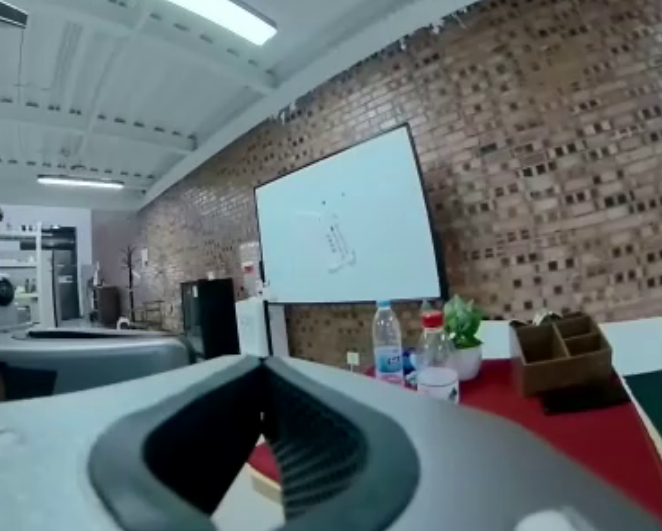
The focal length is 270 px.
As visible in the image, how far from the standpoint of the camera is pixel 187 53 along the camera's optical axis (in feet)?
4.82

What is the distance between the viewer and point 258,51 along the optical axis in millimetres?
1831

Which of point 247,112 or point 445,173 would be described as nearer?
point 445,173

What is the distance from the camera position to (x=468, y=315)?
64.6 centimetres

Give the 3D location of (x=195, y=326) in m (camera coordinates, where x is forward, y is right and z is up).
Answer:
(2.366, -1.259, -0.620)

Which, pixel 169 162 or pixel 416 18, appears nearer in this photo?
pixel 416 18

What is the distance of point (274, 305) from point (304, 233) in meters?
0.60

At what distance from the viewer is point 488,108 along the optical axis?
1.34m

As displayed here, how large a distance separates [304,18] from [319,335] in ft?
8.23

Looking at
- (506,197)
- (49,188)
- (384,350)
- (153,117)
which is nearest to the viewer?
(384,350)

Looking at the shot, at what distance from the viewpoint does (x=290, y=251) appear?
1.81 metres

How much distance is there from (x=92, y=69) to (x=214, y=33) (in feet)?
3.74

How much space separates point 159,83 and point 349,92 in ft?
5.89

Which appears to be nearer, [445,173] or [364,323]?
[445,173]

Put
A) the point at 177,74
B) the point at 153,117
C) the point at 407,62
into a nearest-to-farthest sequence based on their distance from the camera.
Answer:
the point at 407,62 → the point at 177,74 → the point at 153,117

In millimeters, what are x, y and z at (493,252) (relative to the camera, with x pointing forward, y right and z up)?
(1448, 893, 47)

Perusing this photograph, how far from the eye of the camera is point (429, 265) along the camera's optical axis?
4.443 feet

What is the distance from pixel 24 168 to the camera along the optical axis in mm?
2148

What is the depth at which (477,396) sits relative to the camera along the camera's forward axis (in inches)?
22.01

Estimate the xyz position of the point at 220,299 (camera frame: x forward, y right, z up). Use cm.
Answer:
(249.7, -105.7, -35.7)

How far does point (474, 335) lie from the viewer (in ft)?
2.13

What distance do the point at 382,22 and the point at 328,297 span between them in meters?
2.00

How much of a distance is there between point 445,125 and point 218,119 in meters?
2.47
